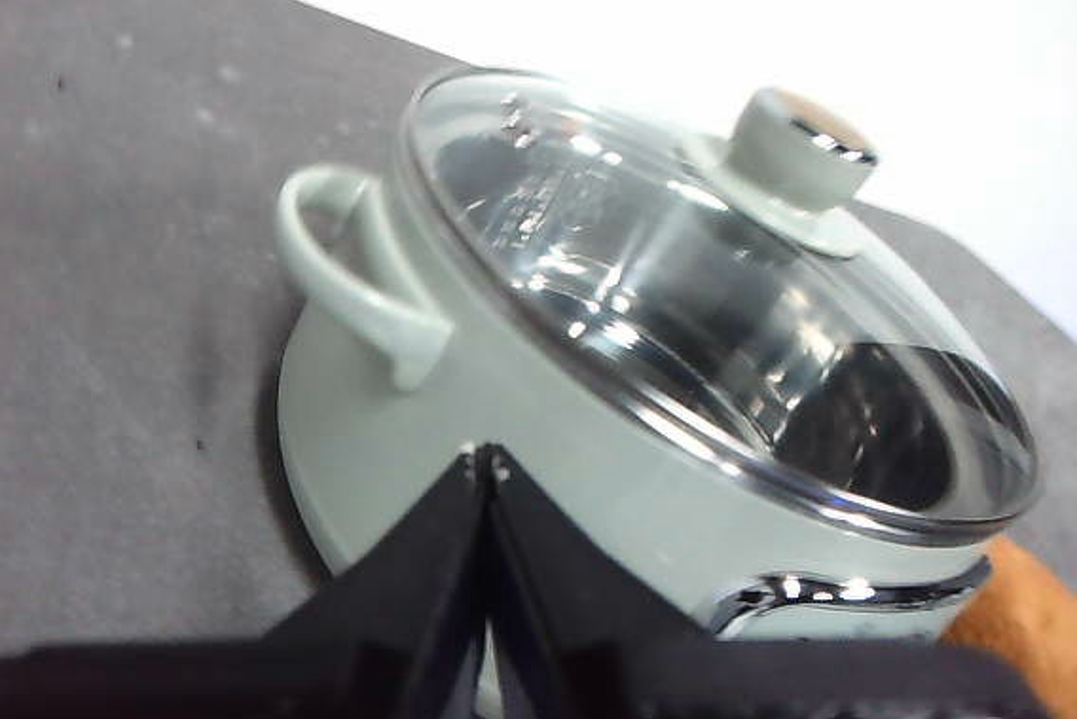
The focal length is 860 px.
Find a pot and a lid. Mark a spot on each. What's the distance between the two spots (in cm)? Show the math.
Pot: pixel (577, 281), depth ~ 38.8 cm
Lid: pixel (869, 393), depth ~ 35.1 cm
Gap in the image plane ~ 12.3 cm
Depth gap = 38.8 - 35.1 = 3.7 cm
Straight-line distance = sqrt(gap in the image plane**2 + depth gap**2) = sqrt(12.3**2 + 3.7**2) = 12.8 cm
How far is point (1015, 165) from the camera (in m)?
1.050
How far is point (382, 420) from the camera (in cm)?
24.6
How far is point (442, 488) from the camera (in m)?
0.113
